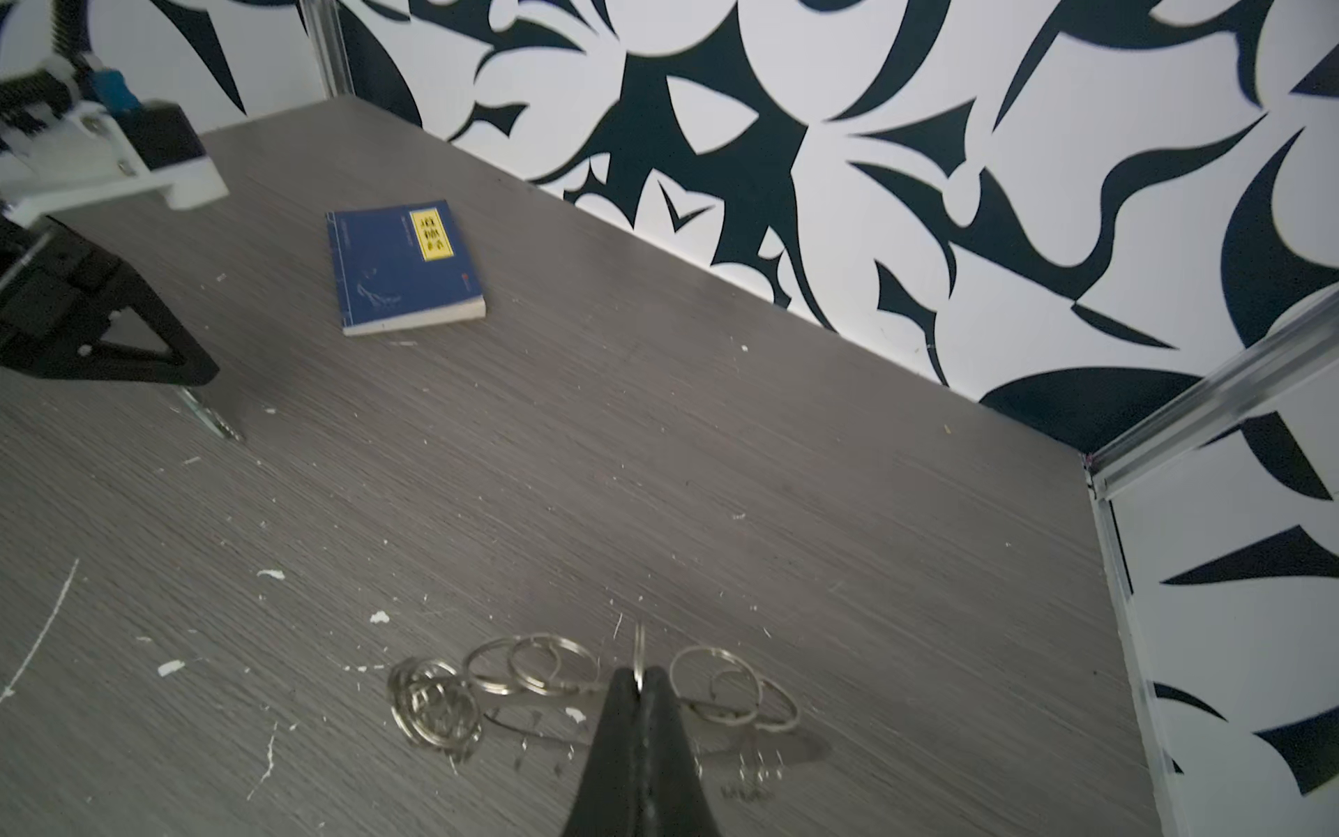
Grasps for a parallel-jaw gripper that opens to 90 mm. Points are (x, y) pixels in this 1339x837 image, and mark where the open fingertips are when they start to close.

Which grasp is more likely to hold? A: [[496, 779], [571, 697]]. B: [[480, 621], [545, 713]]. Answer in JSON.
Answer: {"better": "B", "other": "misses"}

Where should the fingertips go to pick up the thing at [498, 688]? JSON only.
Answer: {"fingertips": [[457, 722], [534, 649]]}

